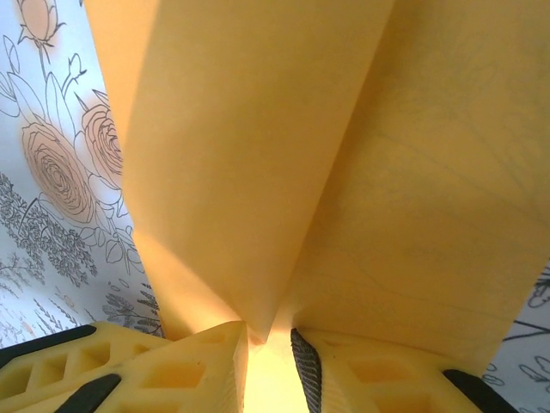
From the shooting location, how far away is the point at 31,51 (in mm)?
93

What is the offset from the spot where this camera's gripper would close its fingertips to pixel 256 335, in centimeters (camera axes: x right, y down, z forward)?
(-0.7, 0.2, 0.4)

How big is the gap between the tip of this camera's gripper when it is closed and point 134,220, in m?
0.06

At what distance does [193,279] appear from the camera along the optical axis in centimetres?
9.8

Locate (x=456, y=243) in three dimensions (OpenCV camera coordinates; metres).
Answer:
(0.031, 0.006, 0.057)

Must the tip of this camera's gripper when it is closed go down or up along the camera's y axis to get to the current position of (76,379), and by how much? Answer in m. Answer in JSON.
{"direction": "down", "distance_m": 0.018}

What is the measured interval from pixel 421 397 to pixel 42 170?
0.14 m

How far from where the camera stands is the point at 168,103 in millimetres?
75

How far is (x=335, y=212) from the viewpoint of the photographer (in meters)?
0.07

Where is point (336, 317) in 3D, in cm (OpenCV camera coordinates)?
(1.4, 2.7, 8.0)

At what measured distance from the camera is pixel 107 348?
0.376 feet

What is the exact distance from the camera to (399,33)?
47mm

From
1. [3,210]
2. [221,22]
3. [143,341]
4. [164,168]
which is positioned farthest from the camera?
[3,210]

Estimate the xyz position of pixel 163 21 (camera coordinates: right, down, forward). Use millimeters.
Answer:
(-23, -36, 66)

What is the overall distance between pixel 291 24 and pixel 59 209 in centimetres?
12.2

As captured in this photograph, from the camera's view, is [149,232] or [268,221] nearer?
[268,221]

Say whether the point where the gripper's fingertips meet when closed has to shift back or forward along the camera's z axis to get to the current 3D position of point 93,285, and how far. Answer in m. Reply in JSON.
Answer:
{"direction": "forward", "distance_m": 0.057}

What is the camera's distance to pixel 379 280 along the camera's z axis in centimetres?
6.9

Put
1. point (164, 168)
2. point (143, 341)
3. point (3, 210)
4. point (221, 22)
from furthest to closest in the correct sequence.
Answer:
point (3, 210), point (143, 341), point (164, 168), point (221, 22)

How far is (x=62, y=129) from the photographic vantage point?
10.4cm

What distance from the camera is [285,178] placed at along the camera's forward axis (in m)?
0.07

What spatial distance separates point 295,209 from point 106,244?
0.09 meters

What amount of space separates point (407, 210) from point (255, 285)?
45 mm

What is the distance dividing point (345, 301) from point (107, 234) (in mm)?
89

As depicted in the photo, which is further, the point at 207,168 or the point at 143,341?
the point at 143,341

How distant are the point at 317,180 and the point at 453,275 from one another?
30 mm

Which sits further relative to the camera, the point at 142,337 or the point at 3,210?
the point at 3,210
